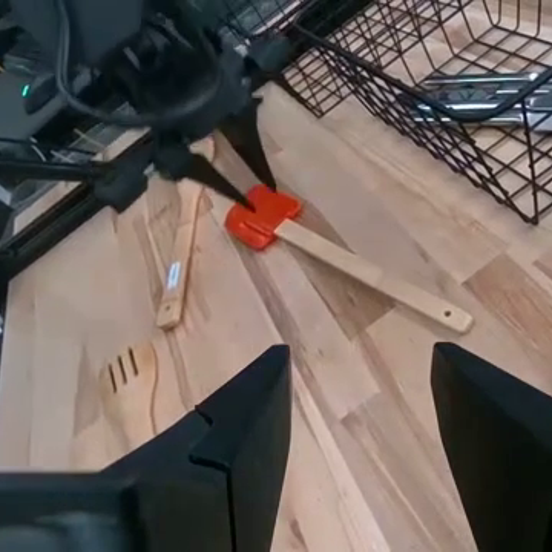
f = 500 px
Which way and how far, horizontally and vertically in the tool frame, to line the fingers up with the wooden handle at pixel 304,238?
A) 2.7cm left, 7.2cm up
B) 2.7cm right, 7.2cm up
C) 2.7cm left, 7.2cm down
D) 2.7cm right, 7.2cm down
C) 2.7cm left, 7.2cm down
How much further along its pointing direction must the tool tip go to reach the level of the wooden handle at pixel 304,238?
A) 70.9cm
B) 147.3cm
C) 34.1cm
C) 34.1cm
